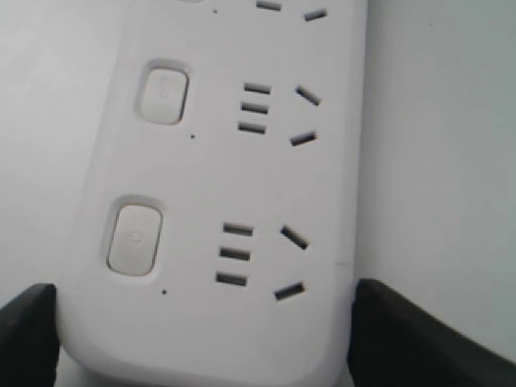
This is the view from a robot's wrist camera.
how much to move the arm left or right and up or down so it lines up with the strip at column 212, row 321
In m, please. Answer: Shift 0.001 metres right and 0.008 metres up.
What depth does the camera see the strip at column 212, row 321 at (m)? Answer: The camera is 0.112 metres from the strip at column 212, row 321.
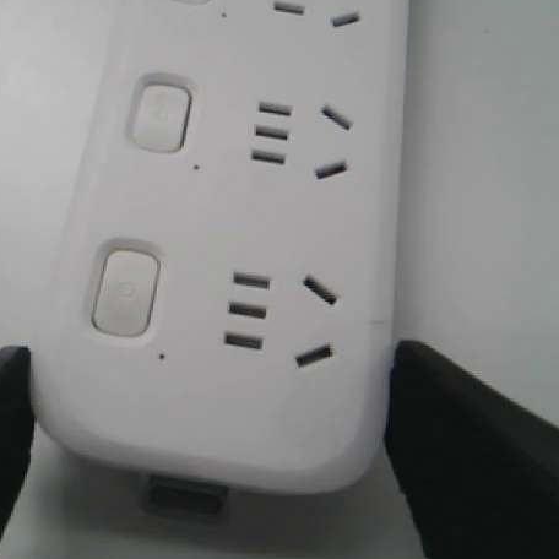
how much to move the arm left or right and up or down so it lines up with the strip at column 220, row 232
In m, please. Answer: Shift 0.001 metres right and 0.033 metres up.
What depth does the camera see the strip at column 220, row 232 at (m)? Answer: The camera is 0.122 metres from the strip at column 220, row 232.
